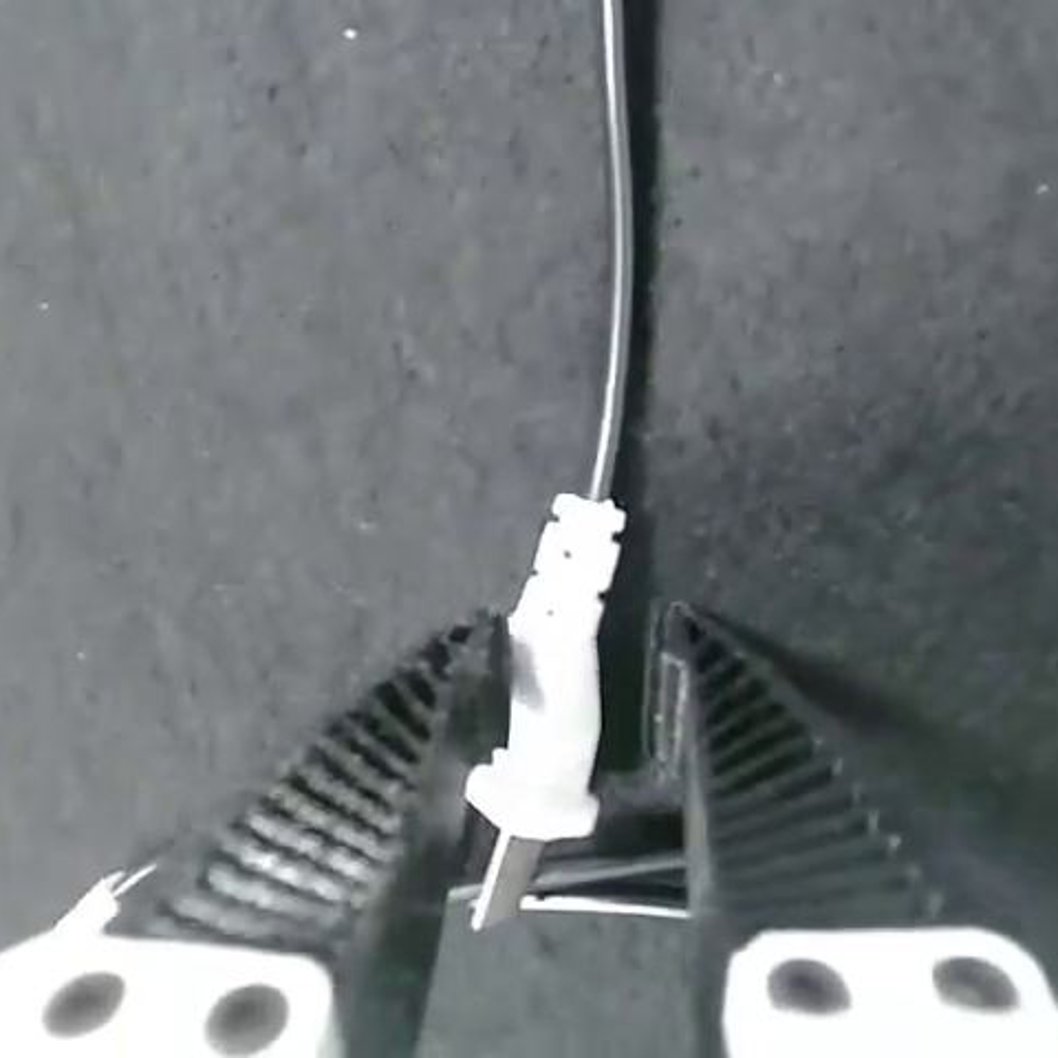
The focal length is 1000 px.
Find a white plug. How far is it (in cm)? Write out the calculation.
Location: (549, 706)
Edges: (523, 893), (560, 493)
Span in the image = sqrt((560 - 523)^2 + (893 - 493)^2) = 402 px
Physical span ≈ 5.3 cm
Depth = focal length * physical span / span in the image = 1000 * 5.3 / 402 = 13.2 cm
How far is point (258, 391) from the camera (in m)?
0.140
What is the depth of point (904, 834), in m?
0.090
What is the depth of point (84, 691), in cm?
16.3
